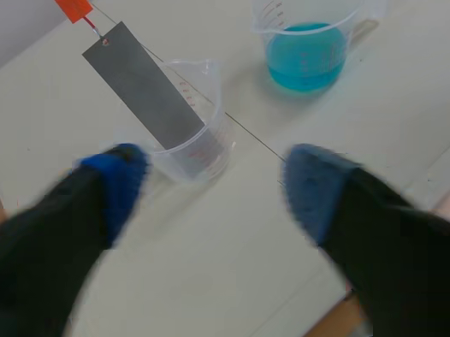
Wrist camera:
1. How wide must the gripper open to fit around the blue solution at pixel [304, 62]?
I'd estimate 7.3 cm.
